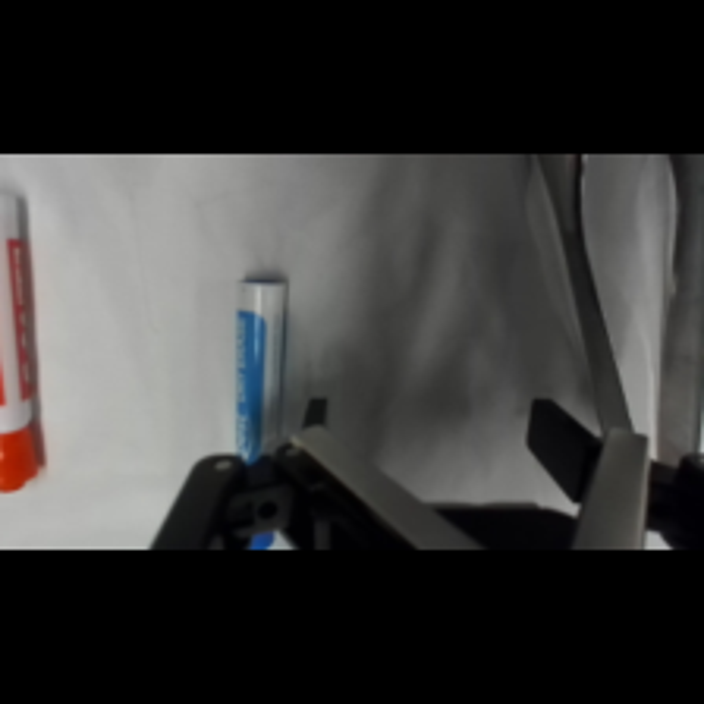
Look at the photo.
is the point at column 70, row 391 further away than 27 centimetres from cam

no

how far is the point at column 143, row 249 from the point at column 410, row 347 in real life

11.2 centimetres

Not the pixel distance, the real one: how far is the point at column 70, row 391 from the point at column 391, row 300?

13.9 centimetres

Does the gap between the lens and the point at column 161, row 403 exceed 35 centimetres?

no

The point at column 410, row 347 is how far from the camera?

16.3 centimetres

